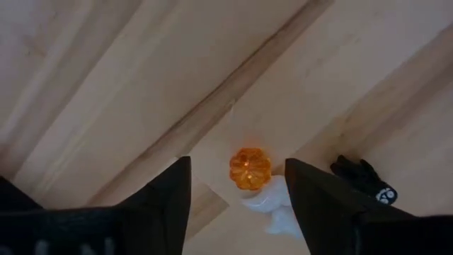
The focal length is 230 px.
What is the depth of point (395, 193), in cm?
11.5
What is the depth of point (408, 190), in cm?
12.2
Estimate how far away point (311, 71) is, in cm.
11.0
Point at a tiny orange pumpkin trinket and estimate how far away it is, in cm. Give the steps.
Position in the image: (250, 161)
Edge pixels: (250, 148), (250, 189)
Span in pixels = 189 - 148 = 41 px
Real span: about 2.2 cm
Distance = focal length * real span / span in pixels = 230 * 2.2 / 41 = 12.3 cm
